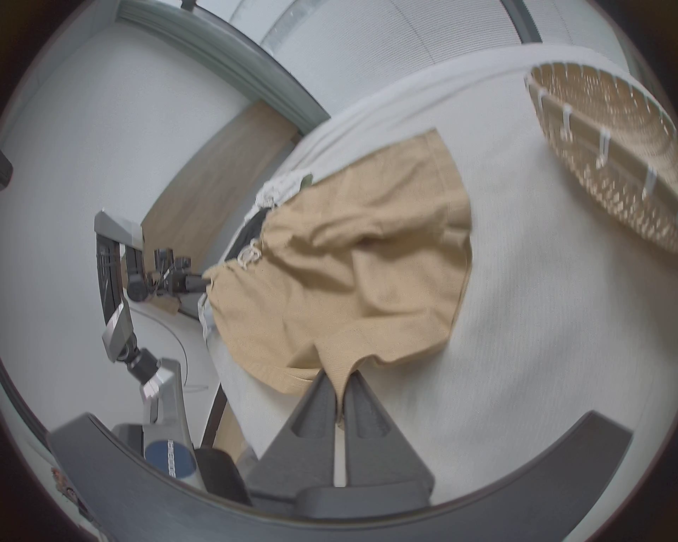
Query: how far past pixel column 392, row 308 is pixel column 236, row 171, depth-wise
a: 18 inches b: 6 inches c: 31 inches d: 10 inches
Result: c
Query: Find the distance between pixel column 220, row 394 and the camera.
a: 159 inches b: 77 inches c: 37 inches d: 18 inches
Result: c
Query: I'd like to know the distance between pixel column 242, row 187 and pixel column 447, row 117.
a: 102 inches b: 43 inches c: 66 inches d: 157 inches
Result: b
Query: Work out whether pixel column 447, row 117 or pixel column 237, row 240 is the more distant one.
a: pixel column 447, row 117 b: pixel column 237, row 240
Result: b
